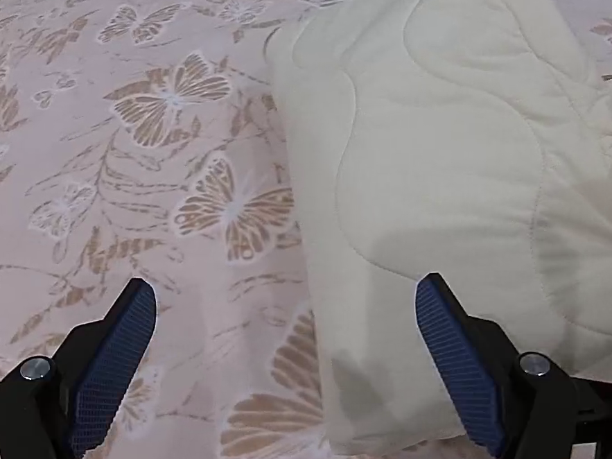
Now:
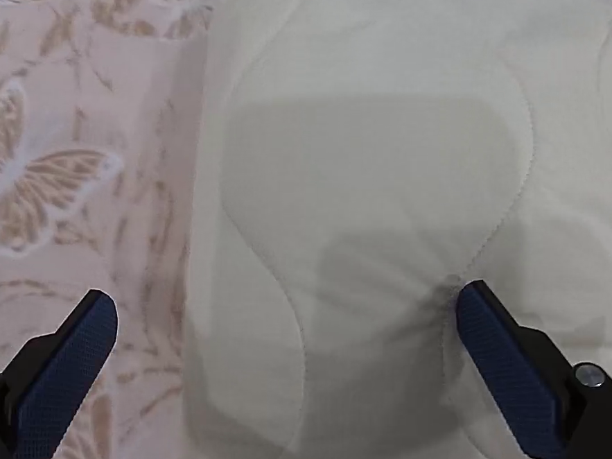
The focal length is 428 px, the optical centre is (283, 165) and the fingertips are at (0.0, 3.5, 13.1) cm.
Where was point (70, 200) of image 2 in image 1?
[285, 220]
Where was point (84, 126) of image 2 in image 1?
[283, 174]
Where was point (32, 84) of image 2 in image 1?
[233, 154]
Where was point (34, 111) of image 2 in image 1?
[240, 170]
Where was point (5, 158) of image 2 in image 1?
[225, 202]
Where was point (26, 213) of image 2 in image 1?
[251, 233]
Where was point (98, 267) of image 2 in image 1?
[313, 258]
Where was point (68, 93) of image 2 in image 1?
[265, 155]
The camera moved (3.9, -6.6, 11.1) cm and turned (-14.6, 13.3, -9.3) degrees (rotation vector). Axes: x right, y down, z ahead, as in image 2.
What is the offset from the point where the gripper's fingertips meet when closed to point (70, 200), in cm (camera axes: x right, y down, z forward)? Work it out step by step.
Same point in image 1: (285, 220)
Lens distortion: too large to triangulate
Depth by eye ≈ 20.9 cm
Right of the camera ≈ -11.5 cm
Down from the camera ≈ 1.9 cm
From the fingertips = (right, down, depth) - fingertips = (-11.5, 1.9, 20.9) - (0.0, 3.5, 13.1) = (-11.5, -1.6, 7.8) cm
Would closing now pinch that exact spot? no
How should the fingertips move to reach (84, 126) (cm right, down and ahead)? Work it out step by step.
Same point in image 1: (283, 174)
Lens distortion: too large to triangulate
Depth by eye ≈ 22.7 cm
Right of the camera ≈ -11.5 cm
Down from the camera ≈ -2.2 cm
From the fingertips = (right, down, depth) - fingertips = (-11.5, -2.2, 22.7) - (0.0, 3.5, 13.1) = (-11.5, -5.7, 9.6) cm
Would closing now pinch that exact spot? no
